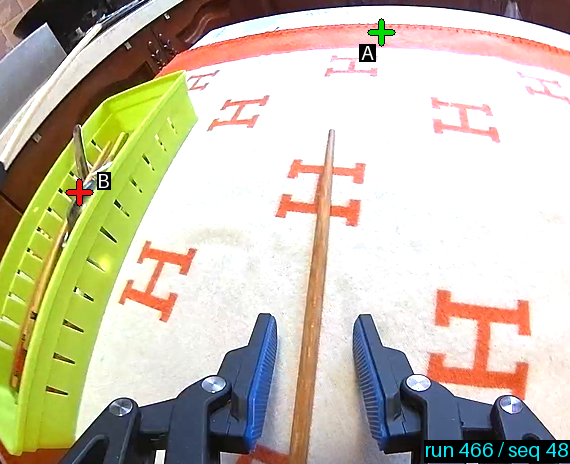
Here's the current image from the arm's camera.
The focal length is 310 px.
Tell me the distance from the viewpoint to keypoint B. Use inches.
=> around 8.5 in
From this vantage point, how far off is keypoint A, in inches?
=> around 11.0 in
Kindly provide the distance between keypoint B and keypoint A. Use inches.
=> around 13.1 in
